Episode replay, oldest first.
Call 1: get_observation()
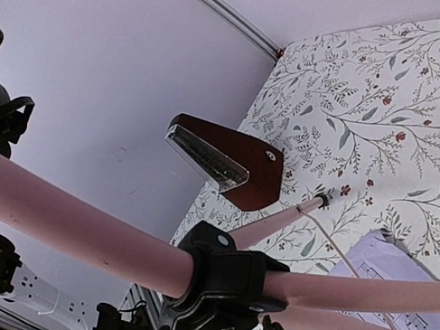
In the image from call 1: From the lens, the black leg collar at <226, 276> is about 4 inches away.
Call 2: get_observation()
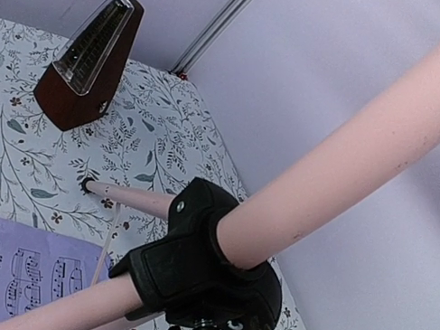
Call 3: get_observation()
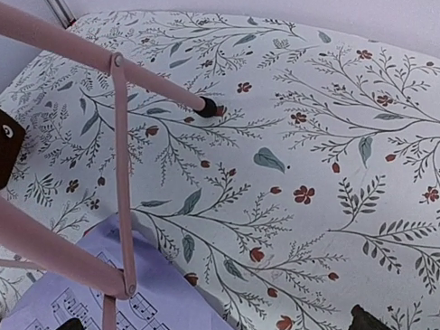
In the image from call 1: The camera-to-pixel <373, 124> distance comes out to 16 inches.
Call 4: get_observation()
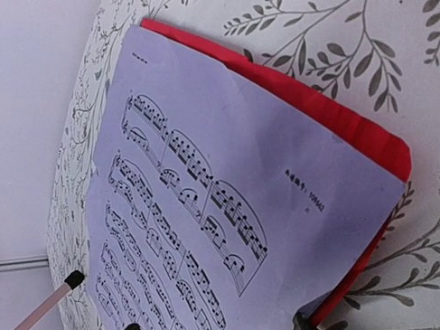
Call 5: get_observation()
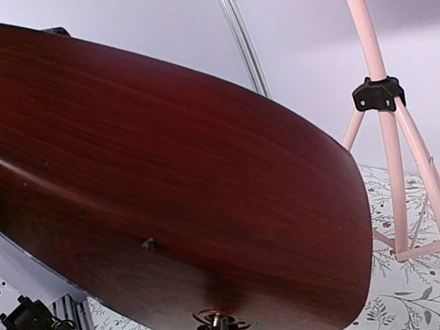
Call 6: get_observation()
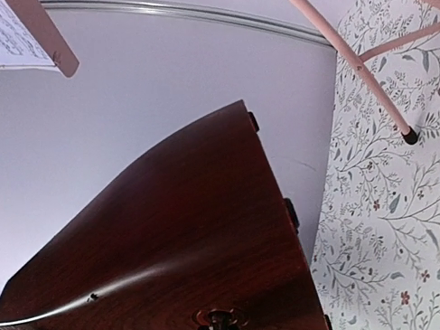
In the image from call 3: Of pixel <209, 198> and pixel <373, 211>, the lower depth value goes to pixel <373, 211>.
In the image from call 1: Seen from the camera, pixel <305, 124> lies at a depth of 21 inches.
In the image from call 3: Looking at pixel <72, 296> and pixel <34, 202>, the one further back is pixel <34, 202>.
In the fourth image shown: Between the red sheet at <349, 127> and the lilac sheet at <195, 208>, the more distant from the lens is the lilac sheet.
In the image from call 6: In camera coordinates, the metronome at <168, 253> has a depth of 3 inches.
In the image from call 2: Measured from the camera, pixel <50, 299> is 10 inches away.
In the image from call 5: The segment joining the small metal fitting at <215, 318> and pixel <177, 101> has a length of 3 inches.
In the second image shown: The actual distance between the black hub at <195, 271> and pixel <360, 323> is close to 20 inches.
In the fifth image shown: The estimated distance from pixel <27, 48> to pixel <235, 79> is 31 inches.
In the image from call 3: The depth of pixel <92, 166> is 12 inches.
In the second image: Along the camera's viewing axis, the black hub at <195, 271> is 3 inches out.
